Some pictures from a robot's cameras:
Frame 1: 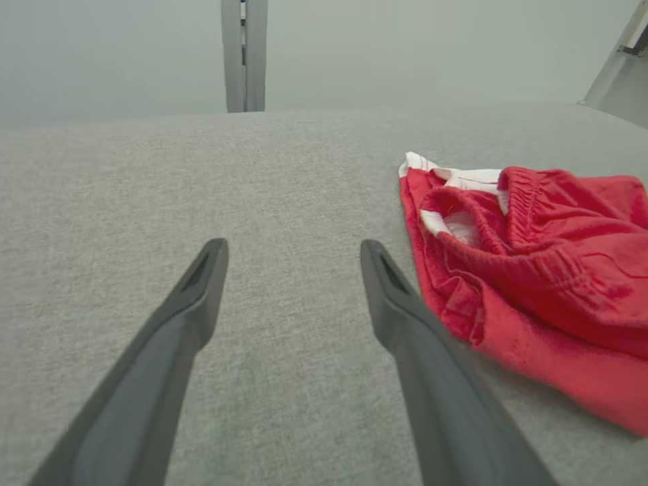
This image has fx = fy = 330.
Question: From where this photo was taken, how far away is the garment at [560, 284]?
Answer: about 5.9 in

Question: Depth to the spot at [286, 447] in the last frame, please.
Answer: about 4.8 in

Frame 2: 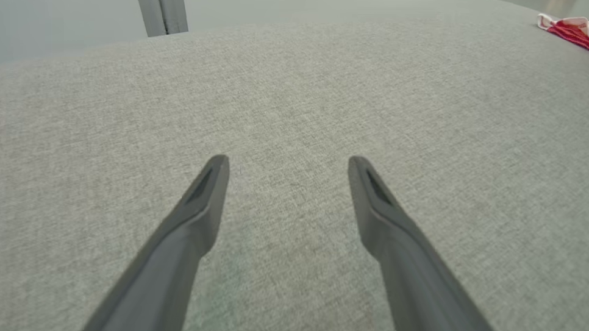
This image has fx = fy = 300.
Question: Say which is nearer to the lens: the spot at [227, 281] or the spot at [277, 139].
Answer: the spot at [227, 281]

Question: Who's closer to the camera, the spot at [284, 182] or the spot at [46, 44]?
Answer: the spot at [284, 182]

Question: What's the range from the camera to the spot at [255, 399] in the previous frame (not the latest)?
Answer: about 5.1 in

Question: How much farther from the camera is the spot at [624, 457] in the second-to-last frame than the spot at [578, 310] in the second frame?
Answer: 1.1 in

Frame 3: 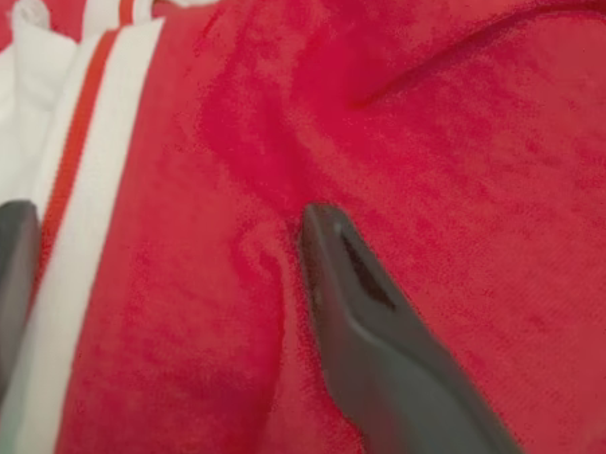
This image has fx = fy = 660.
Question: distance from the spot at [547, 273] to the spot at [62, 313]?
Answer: about 2.8 in

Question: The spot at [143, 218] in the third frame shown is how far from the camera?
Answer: about 4.1 in

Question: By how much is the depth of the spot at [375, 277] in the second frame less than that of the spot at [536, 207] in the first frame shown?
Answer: 3.9 in

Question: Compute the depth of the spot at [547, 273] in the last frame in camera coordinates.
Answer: about 4.1 in

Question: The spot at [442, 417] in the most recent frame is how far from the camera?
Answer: about 2.9 in

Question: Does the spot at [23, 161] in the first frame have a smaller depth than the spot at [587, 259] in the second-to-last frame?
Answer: no

